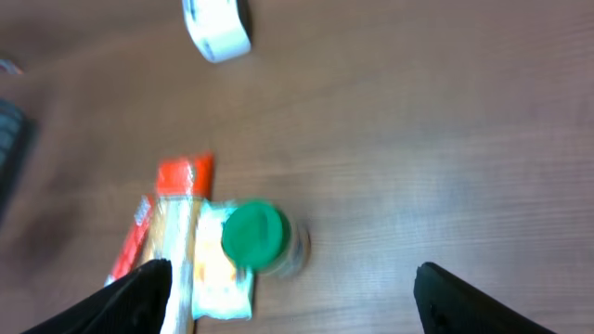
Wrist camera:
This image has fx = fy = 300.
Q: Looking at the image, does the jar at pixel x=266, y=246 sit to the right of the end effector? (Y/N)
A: N
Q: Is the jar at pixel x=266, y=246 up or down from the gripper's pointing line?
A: Down.
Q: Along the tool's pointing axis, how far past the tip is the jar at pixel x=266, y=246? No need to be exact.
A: About 6 in.
